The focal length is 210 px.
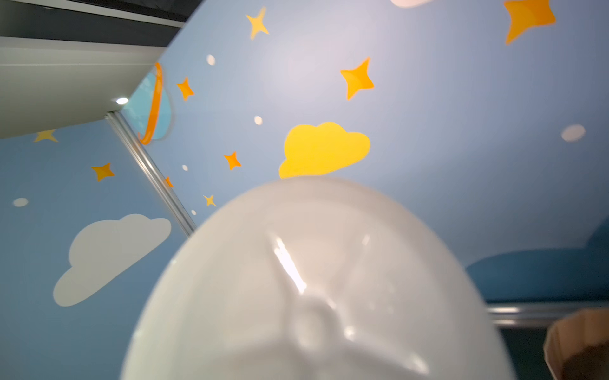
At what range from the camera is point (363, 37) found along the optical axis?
1.263ft

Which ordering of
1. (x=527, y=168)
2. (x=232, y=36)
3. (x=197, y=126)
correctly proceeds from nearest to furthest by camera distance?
(x=527, y=168)
(x=232, y=36)
(x=197, y=126)

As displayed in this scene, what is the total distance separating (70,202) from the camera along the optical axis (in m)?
0.584

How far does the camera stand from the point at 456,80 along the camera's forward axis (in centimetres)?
36.3

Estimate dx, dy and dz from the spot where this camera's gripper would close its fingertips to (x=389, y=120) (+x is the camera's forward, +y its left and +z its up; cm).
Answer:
(33.0, -16.5, 15.2)

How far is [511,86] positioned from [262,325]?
0.471 metres

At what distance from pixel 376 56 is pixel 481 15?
154 mm

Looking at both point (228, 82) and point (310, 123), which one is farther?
point (228, 82)

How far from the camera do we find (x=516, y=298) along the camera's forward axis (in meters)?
0.477

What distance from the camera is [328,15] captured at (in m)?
0.390

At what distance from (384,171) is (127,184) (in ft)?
2.609

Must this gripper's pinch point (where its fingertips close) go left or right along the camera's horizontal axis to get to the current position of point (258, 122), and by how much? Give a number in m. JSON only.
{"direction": "left", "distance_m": 0.121}

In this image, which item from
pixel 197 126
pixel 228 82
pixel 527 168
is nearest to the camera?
pixel 527 168

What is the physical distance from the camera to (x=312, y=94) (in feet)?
1.502

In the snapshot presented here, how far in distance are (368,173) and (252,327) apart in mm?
447

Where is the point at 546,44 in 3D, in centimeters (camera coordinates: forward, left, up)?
(30.8, -35.0, 17.8)

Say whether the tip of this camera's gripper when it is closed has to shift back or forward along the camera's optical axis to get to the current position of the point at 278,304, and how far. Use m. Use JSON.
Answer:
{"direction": "back", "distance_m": 0.022}

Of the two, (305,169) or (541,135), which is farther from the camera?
(305,169)

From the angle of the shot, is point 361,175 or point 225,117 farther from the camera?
point 225,117

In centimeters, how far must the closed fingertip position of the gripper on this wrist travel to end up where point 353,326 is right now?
3.1

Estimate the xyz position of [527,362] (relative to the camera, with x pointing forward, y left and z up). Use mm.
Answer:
(436, -450, -363)

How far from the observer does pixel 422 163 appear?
43.6 centimetres

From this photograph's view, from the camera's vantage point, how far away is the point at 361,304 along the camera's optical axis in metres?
0.077

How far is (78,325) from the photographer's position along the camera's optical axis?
53.5 cm

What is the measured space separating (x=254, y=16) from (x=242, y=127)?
0.229 meters

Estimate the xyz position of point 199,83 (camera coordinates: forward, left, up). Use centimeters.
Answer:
(54.8, 27.7, 21.9)

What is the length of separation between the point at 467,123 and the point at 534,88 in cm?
9.5
